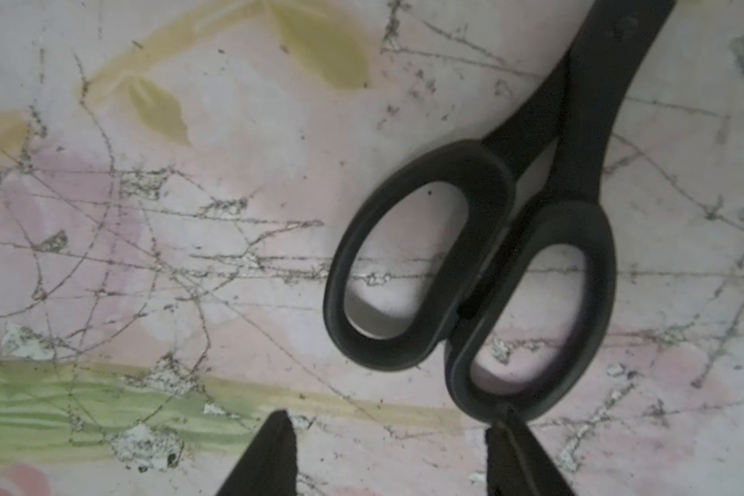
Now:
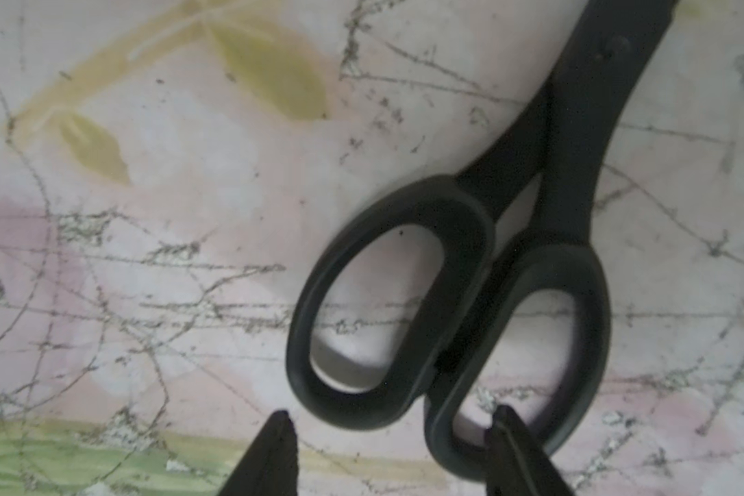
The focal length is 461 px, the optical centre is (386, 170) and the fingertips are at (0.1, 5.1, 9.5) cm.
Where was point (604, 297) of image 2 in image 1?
[610, 257]
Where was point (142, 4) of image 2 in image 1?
out of view
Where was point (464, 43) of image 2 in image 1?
[492, 22]
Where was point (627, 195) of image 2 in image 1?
[633, 162]
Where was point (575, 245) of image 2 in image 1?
[587, 205]
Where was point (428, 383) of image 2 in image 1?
[449, 331]
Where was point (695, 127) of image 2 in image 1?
[695, 102]
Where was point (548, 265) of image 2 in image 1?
[561, 223]
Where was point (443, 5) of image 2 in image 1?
out of view
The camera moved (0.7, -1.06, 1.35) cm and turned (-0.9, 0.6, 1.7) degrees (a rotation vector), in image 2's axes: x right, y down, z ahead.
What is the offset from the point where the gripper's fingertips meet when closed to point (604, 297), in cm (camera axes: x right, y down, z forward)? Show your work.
Match in image 1: (610, 257)
Lens distortion: small
Without the rotation = (610, 257) rotated by (0.9, -0.6, -1.7) degrees = (606, 243)
Parallax in y = 243 - 297 = -54 px
Pixels from centre = 243 - 170 = 73 px
Depth = (focal length * move down - pixels from centre * move ahead) / parallax = (461 * (-1.06) - 73 * 1.35) / (-54) = (-488.66 - 98.55) / (-54) = -587.21 / (-54) = 10.9 cm
Right of the camera ~ 5.1 cm
Down from the camera ~ 2.8 cm
From the fingertips = (right, down, depth) - fingertips = (5.1, 2.8, 10.9) - (0.1, 5.1, 9.5) = (5.0, -2.3, 1.4) cm
Between the fingers? no
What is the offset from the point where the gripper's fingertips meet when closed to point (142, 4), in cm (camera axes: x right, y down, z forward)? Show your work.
Match in image 1: out of view, so can't triangulate
Estimated depth ~ 10.3 cm
Right of the camera ~ -5.5 cm
Down from the camera ~ -3.5 cm
From the fingertips = (right, down, depth) - fingertips = (-5.5, -3.5, 10.3) - (0.1, 5.1, 9.5) = (-5.6, -8.6, 0.8) cm
Between the fingers? no
